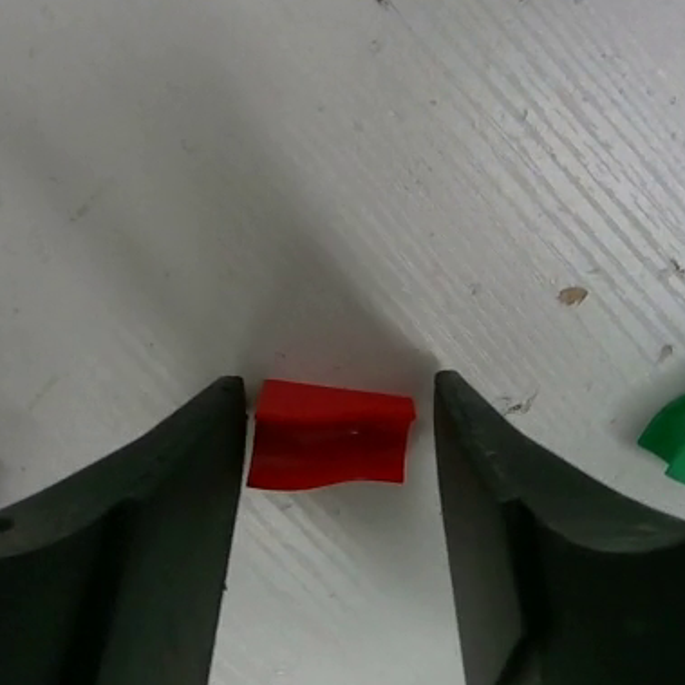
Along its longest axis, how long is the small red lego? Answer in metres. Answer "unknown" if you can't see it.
0.032 m
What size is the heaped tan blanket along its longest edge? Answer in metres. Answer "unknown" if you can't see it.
unknown
